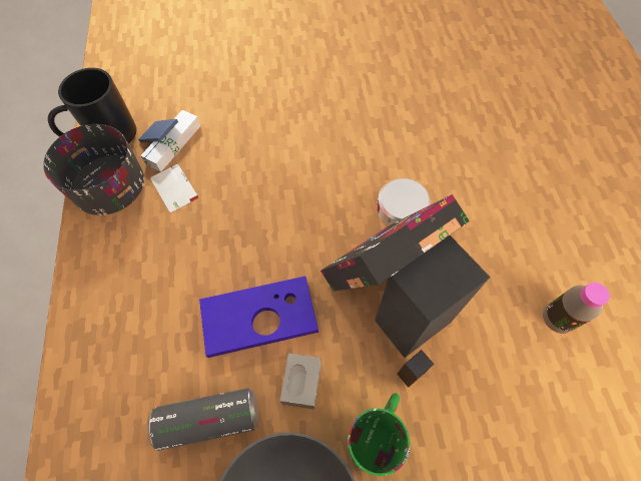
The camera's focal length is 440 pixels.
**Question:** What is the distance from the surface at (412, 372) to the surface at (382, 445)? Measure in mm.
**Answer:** 110 mm

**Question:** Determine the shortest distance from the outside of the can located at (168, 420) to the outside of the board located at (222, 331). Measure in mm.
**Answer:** 59 mm

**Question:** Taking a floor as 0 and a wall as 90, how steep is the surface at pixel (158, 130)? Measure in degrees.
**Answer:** 31°

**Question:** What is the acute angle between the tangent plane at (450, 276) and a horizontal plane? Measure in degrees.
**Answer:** 0°

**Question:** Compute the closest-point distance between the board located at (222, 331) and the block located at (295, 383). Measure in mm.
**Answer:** 28 mm

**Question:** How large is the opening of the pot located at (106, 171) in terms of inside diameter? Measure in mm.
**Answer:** 130 mm

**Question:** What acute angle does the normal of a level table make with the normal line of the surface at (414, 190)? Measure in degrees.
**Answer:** 0°

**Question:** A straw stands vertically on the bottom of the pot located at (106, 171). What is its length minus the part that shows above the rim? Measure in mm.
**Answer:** 78 mm

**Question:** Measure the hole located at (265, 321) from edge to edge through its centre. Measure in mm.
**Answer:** 42 mm

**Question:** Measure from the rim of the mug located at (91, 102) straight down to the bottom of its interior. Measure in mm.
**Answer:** 111 mm

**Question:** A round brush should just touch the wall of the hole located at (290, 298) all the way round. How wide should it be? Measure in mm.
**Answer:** 17 mm

